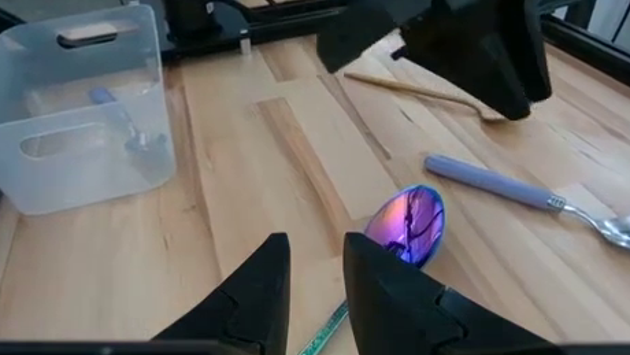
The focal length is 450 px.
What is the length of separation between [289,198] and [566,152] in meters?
0.218

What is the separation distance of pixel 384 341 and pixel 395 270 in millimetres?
14

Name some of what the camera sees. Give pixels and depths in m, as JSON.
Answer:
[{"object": "iridescent teal-handled spoon", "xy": [407, 228], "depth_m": 0.262}]

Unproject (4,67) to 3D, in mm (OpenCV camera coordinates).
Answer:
(-272, -96, 366)

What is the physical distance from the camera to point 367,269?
9.2 centimetres

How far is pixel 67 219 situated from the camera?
0.313m

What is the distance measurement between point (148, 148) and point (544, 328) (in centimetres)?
27.2

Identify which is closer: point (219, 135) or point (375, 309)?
point (375, 309)

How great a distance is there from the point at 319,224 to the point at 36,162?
19.7 centimetres

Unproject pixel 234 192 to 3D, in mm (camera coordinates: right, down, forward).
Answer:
(-61, 11, 333)

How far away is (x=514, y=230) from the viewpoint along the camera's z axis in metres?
0.297

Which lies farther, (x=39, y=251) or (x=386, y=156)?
(x=386, y=156)

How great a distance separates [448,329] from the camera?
6.4cm

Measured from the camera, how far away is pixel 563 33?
486 millimetres

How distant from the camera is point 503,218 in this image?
12.02 inches

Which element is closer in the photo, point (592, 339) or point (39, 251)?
point (592, 339)

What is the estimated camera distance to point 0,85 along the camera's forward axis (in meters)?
0.352

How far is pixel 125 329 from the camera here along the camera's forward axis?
246mm
